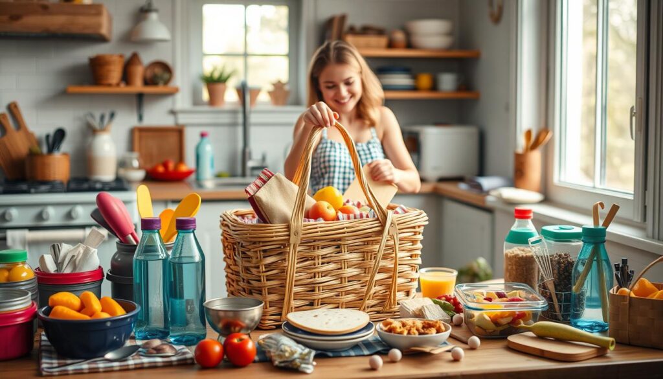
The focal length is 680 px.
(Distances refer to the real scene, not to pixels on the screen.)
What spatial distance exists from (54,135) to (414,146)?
207 cm

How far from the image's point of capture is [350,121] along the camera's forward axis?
8.73 feet

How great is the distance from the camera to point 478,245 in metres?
3.47

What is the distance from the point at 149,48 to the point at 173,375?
317cm

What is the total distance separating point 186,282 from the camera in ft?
4.57

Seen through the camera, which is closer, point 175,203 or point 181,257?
point 181,257

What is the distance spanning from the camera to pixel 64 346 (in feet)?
4.18

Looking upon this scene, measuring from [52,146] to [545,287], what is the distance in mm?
3065

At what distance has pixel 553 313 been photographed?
61.3 inches

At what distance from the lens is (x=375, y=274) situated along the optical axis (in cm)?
151

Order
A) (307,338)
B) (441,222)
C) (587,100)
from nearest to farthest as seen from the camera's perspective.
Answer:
(307,338), (587,100), (441,222)

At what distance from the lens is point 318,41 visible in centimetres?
422

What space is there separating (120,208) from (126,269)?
0.46 feet

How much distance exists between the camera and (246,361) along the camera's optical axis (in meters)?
1.28

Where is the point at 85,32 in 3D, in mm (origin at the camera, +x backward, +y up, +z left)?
(-3705, 848, 1329)

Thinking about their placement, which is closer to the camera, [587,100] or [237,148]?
[587,100]

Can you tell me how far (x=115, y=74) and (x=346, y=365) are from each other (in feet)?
10.1

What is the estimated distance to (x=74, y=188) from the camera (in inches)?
136

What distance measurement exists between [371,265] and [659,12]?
1.37m

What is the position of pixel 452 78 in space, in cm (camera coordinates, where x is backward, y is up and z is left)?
(-411, 67, -73)

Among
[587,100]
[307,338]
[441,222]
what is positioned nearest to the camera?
[307,338]

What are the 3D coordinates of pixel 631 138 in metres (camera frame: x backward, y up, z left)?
(-2.57, 0.19, -1.13)

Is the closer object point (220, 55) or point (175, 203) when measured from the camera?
point (175, 203)
